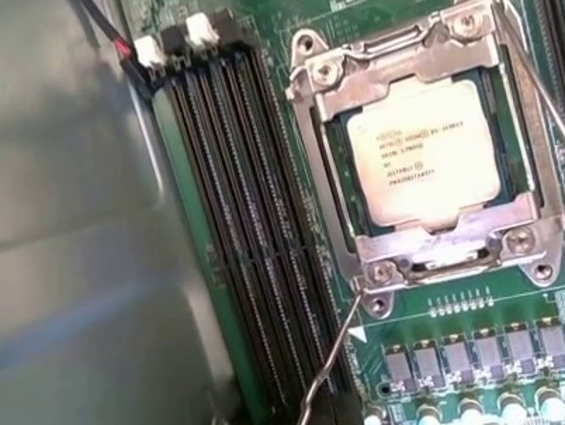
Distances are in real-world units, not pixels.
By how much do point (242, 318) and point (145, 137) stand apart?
0.077m

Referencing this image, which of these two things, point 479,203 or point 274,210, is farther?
point 274,210

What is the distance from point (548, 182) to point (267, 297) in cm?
10.4

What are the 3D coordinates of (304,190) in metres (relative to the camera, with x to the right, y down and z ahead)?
(0.008, -0.008, 0.200)

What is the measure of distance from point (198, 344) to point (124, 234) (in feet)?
0.181

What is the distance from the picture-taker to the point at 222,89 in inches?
7.89

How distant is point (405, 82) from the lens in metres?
0.179

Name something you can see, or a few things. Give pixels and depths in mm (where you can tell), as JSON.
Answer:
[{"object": "thin wire socket lever", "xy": [325, 370]}, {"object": "metal-framed socket", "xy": [325, 75], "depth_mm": 187}, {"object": "cpu", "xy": [423, 163], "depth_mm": 179}]

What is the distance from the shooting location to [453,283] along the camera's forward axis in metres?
0.188

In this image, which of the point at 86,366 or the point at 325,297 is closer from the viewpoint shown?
the point at 86,366

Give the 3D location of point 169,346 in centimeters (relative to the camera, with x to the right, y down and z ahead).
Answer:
(-3.9, 4.7, 19.0)

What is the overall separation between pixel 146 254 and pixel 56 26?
0.077 metres

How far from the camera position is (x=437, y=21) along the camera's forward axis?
6.92 inches

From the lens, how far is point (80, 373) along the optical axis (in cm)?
14.6

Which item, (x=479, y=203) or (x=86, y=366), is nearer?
(x=86, y=366)

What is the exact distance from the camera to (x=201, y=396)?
201mm

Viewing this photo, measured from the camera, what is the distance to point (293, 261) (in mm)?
203

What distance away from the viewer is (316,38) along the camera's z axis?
0.627ft
